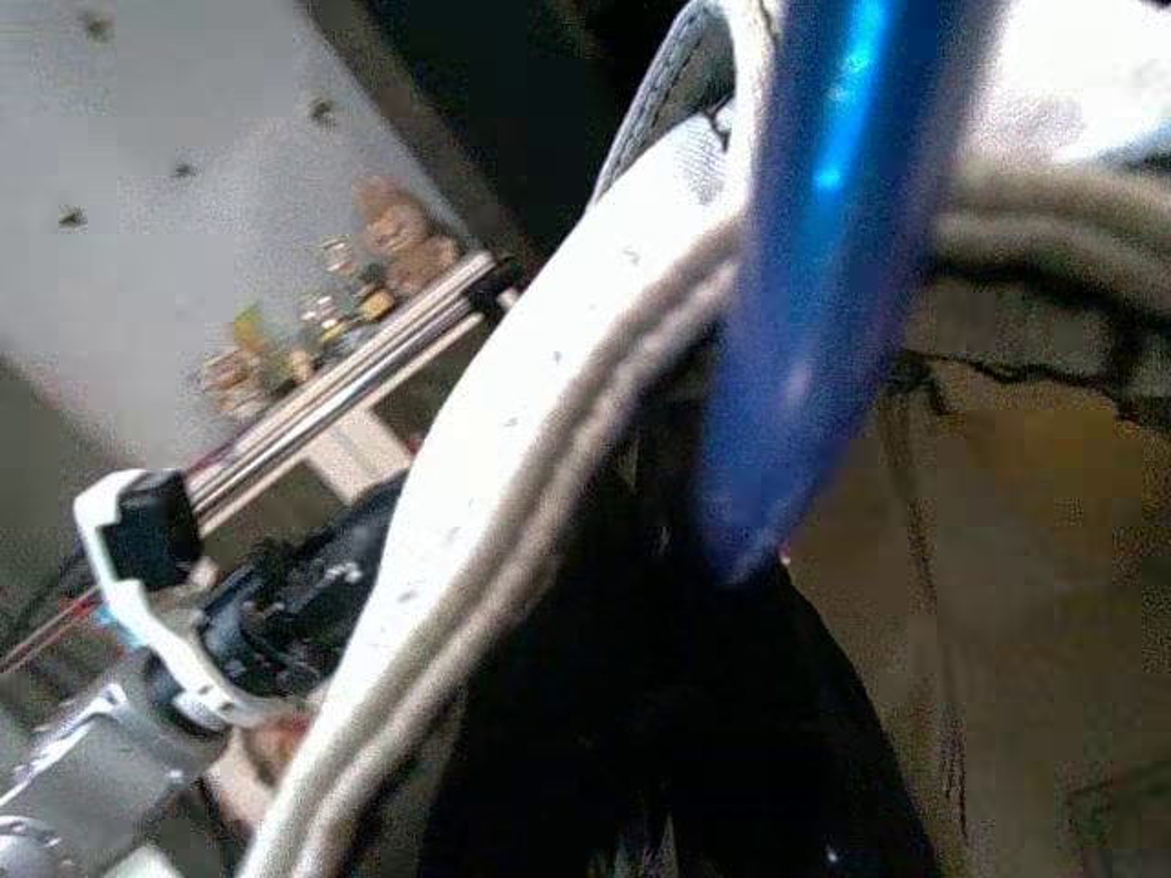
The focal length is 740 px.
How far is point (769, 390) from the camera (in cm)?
6.3
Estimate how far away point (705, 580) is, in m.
0.065
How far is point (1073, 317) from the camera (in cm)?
6.2
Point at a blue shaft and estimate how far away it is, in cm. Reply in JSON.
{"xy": [826, 240], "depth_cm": 5.8}
